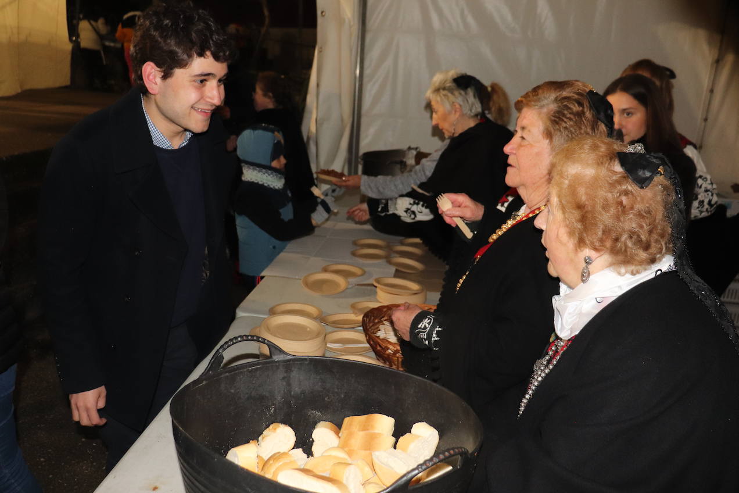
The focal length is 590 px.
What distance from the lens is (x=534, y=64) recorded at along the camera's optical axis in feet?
15.2

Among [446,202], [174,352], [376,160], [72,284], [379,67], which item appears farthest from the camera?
[379,67]

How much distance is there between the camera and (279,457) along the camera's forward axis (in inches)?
38.4

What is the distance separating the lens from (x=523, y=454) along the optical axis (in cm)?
103

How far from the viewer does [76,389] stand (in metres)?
1.58

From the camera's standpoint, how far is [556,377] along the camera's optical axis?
3.50 feet

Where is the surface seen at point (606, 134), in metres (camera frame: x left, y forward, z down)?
(-0.58, 1.43, -0.27)

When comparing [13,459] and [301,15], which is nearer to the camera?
[13,459]

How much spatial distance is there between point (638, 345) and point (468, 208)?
1.28 meters

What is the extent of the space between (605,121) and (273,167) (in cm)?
229

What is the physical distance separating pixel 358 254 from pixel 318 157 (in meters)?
1.90

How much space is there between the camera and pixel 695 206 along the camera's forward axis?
3117mm

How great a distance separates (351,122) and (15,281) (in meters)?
2.75

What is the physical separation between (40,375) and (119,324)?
2079 mm

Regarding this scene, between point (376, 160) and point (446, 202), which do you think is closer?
point (446, 202)

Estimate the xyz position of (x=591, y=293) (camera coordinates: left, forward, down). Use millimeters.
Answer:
(-399, 1055, 84)

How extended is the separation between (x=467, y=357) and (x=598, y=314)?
0.44m

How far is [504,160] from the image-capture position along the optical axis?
2.80m

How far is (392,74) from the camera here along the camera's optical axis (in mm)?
4818

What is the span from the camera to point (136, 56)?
1576 mm

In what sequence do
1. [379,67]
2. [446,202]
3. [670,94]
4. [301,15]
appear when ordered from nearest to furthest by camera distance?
1. [446,202]
2. [670,94]
3. [379,67]
4. [301,15]

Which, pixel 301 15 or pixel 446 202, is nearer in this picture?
pixel 446 202

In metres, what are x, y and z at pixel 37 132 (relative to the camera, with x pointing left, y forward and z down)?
(3.18, 5.56, -1.09)
